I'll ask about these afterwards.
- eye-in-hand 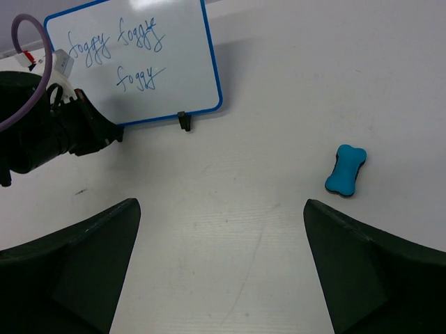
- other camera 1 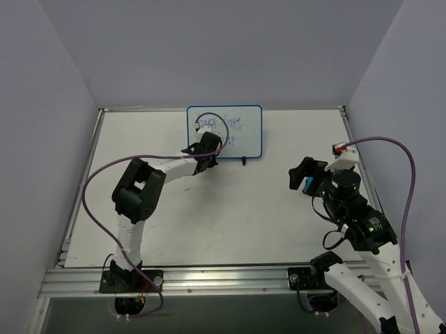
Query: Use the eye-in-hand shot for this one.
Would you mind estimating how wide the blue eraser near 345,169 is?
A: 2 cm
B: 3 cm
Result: B
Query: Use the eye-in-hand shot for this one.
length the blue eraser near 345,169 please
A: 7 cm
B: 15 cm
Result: A
